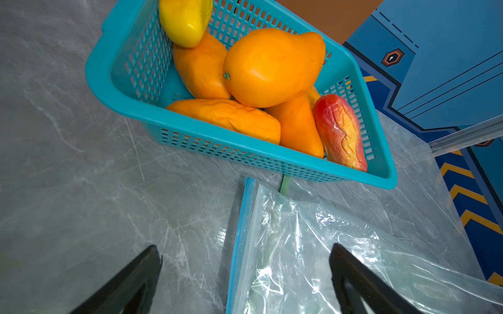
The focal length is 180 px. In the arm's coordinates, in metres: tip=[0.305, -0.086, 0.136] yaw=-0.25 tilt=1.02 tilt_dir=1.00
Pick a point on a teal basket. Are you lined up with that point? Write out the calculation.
Teal basket: at (135, 82)
Spot straight below the gripper: (194, 252)
Error right in the image ≈ -0.088 m
Error up in the image ≈ 0.134 m
Image right, in the arm's axes = (cos(yaw), sin(yaw)) = (cos(-0.25), sin(-0.25)) = (0.969, -0.247)
Image up, in the arm's axes = (-sin(yaw), cos(yaw)) = (0.247, 0.969)
Move = error right · image right + error up · image up = -0.088 · (0.969, -0.247) + 0.134 · (0.247, 0.969) = (-0.052, 0.152) m
New position = tip + move = (0.305, -0.086) + (-0.052, 0.152) = (0.253, 0.066) m
Length of the move = √((-0.052)² + 0.152²) = 0.161 m
Lined up (within 0.02 m)? 0.161 ≥ 0.02, so no
